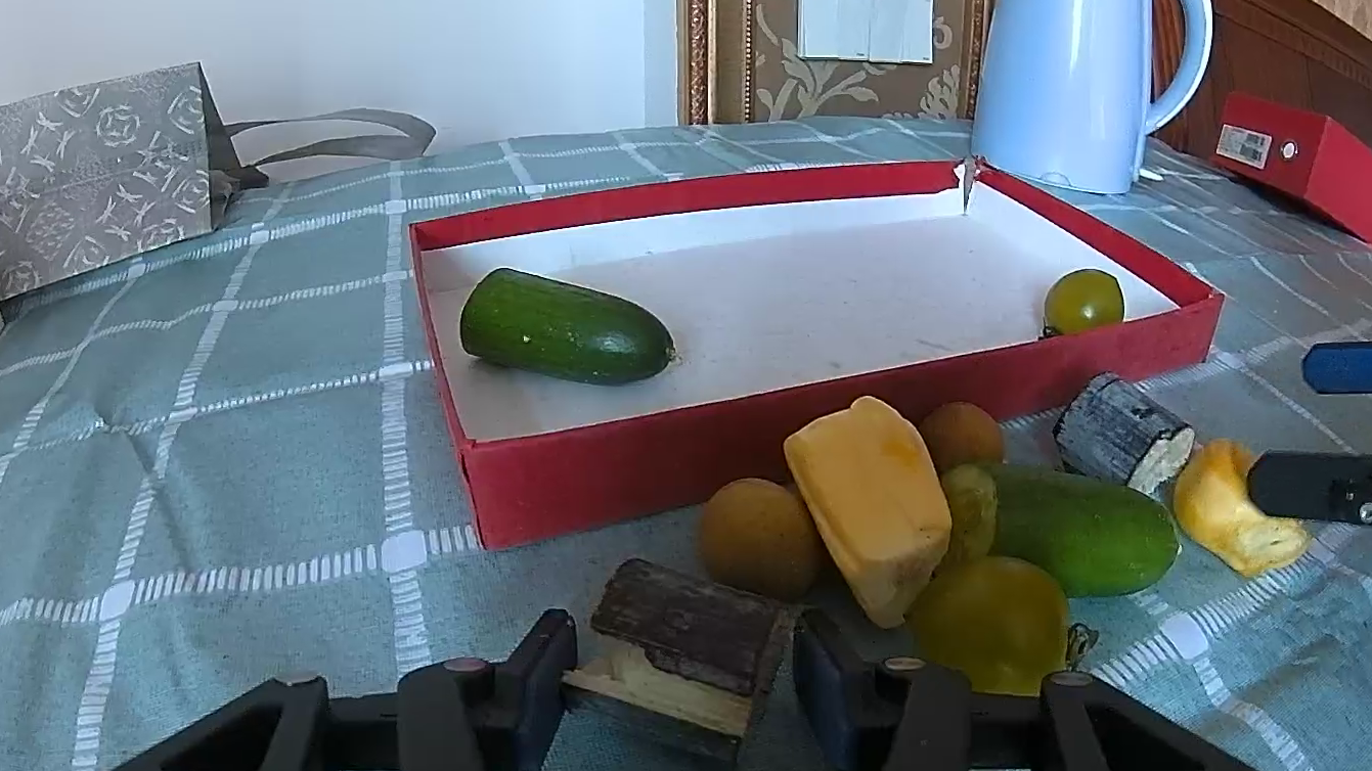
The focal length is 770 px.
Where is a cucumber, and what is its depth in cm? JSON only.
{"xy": [526, 321], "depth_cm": 24.7}
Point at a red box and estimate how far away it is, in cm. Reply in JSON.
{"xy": [878, 225], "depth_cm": 39.8}
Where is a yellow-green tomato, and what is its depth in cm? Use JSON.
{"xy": [1089, 299], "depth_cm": 27.3}
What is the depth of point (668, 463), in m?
0.199
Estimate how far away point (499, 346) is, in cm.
25.2
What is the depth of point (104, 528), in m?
0.195
